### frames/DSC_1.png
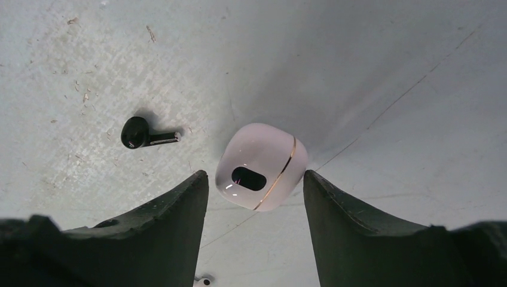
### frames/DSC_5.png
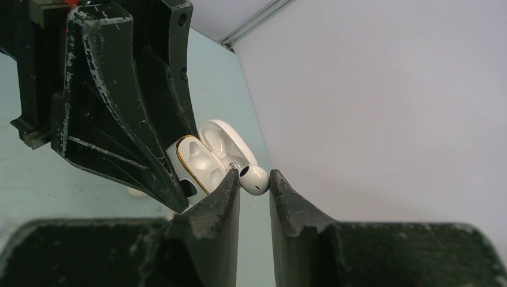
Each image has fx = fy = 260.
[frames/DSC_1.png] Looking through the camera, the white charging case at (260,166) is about 13.0cm away.
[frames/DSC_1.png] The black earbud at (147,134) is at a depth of 14.7cm.
